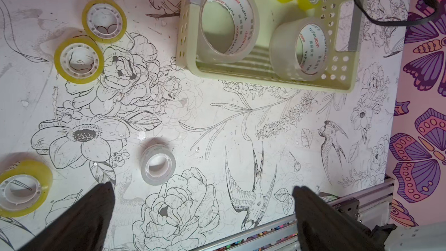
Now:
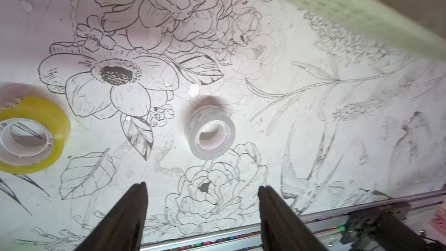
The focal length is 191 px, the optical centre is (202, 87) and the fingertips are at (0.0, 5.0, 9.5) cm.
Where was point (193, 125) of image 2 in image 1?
[143, 160]
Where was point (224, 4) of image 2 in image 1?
[153, 78]
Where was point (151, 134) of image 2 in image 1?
[113, 173]
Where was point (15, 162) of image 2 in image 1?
[14, 208]
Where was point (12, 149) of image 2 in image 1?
[11, 199]
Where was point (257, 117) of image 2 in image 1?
[194, 146]
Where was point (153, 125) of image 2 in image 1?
[114, 166]
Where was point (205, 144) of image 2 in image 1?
[156, 174]
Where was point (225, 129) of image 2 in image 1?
[168, 159]
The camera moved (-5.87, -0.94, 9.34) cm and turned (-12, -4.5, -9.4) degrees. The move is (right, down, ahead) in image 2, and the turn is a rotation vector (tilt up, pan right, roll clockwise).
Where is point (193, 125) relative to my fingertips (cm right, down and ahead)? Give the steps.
Match in image 1: (143, 160)
Lens distortion: small
Corrected for the turn = (143, 160) rotated by (12, 4.5, 9.4) degrees = (154, 108)
Disparity in x = 154 - 193 = -39 px
Pixels from centre = 154 - 202 = -48 px
Depth = (focal length × move right - pixels from centre × move ahead) / disparity = (191 × (-5.87) - (-48) × 9.34) / (-39) = (-1121.17 - (-448.32)) / (-39) = -672.85 / (-39) = 17.3 cm
Right of the camera ≈ -0.8 cm
Down from the camera ≈ 3.2 cm
From the fingertips = (right, down, depth) - fingertips = (-0.8, 3.2, 17.3) - (0.0, 5.0, 9.5) = (-0.8, -1.8, 7.8) cm
Between the fingers? no
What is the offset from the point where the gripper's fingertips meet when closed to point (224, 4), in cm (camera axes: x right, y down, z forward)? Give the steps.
Match in image 1: (153, 78)
Lens distortion: small
Corrected for the turn = (153, 78) rotated by (12, 4.5, 9.4) degrees = (173, 31)
Disparity in x = 173 - 224 = -51 px
Pixels from centre = 173 - 202 = -29 px
Depth = (focal length × move right - pixels from centre × move ahead) / disparity = (191 × (-5.87) - (-29) × 9.34) / (-51) = (-1121.17 - (-270.86)) / (-51) = -850.31 / (-51) = 16.7 cm
Right of the camera ≈ 1.9 cm
Down from the camera ≈ -6.7 cm
From the fingertips = (right, down, depth) - fingertips = (1.9, -6.7, 16.7) - (0.0, 5.0, 9.5) = (1.9, -11.7, 7.2) cm
Between the fingers? no
